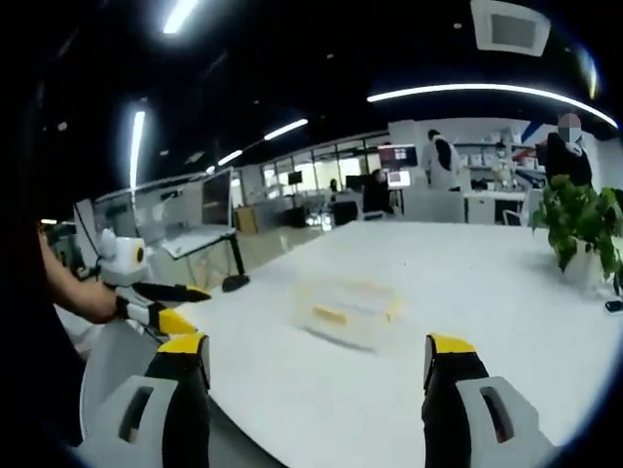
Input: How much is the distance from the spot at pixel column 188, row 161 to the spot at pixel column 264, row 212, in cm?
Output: 248.7 cm
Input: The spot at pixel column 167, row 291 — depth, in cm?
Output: 26.8 cm
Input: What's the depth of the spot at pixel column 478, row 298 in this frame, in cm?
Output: 34.8 cm
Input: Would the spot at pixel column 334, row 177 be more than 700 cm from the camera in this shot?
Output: no
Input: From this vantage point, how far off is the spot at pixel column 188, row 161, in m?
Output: 4.288 m
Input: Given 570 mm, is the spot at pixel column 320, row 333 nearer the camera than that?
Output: yes
